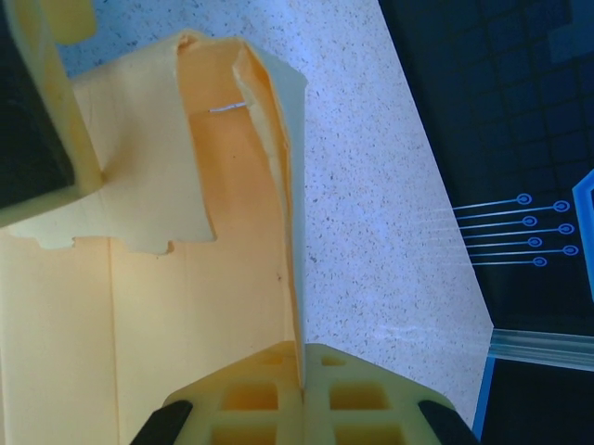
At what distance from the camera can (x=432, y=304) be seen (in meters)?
0.437

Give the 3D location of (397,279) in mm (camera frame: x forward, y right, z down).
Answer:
(380, 104, 56)

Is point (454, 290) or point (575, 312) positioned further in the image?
point (575, 312)

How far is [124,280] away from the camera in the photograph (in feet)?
0.489

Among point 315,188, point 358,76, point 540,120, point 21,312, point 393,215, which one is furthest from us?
point 540,120

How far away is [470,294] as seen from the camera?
54.4cm

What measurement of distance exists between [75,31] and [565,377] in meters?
0.728

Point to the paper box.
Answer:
[195, 305]

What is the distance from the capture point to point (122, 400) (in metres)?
0.151

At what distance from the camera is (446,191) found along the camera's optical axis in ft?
1.749

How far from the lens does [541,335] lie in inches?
23.41

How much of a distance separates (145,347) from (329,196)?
0.193m

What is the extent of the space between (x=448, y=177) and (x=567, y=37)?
0.670 ft

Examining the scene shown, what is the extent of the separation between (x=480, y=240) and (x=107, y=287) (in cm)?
54.2

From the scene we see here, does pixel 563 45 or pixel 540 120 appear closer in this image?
pixel 563 45

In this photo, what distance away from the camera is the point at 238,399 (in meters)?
0.071

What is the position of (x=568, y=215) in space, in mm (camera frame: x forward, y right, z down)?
(469, 352, -14)

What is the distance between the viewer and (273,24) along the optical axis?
272 mm
